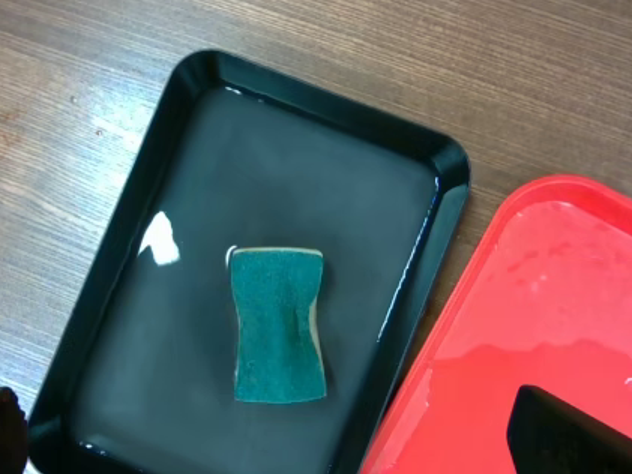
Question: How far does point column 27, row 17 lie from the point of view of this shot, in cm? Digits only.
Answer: 32.0

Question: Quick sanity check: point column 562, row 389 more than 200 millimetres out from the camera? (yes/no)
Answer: yes

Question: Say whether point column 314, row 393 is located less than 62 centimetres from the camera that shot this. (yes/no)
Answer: yes

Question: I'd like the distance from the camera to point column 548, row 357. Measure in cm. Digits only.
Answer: 32.0

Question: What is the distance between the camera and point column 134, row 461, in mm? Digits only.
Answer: 303

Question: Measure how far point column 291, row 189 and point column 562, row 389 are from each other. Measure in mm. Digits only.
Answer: 212

